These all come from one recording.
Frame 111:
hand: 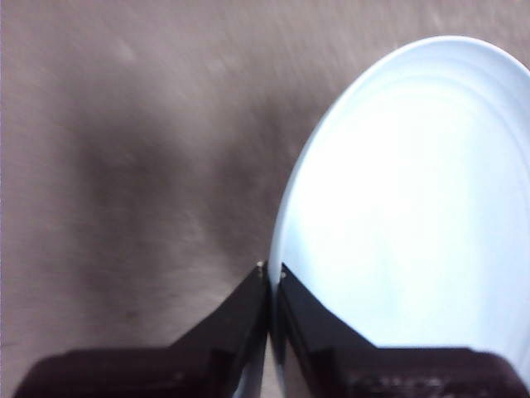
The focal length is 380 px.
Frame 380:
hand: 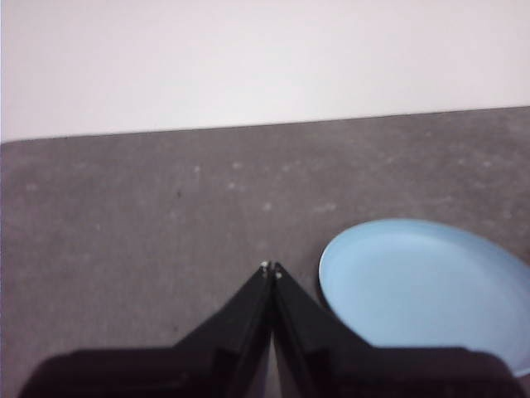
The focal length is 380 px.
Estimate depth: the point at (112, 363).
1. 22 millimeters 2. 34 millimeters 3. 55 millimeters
3.
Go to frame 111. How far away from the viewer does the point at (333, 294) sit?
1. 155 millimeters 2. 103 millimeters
1.
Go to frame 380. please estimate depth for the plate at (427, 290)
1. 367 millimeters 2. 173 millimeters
1.
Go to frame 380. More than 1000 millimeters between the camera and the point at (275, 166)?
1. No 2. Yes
1.
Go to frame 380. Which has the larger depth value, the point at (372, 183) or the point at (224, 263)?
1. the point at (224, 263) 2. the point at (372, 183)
2.
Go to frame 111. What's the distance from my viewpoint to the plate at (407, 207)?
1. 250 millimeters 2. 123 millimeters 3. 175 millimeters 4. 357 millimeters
3.
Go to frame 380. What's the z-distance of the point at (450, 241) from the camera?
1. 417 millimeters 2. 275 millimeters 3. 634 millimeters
1.
